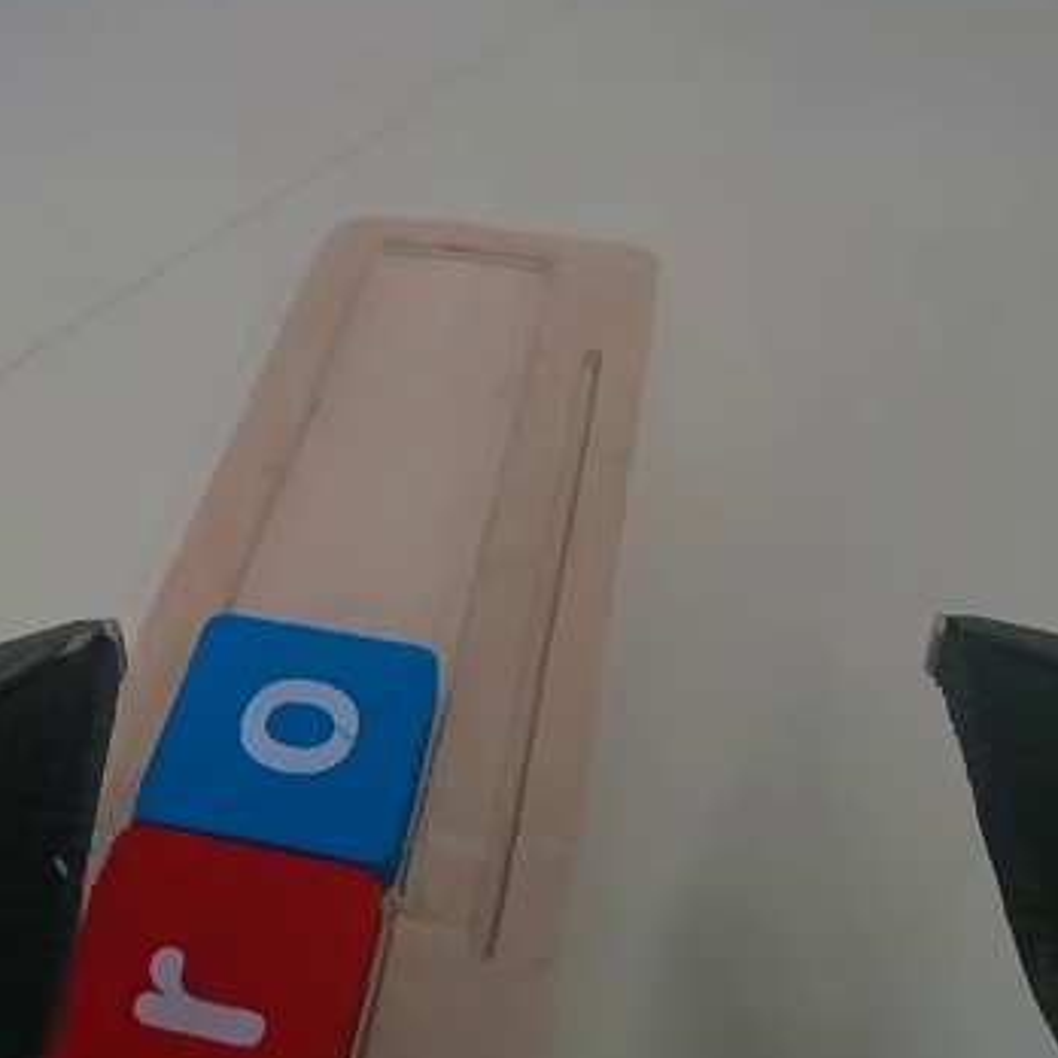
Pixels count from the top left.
### Is the blue block located at (293, 743) under 1 cm across?
a: No
b: Yes
a

### Tell me whether the blue block located at (293, 743) needs to go down or up in the image to reach the long pale wooden tray located at (421, 481).
a: down
b: up
b

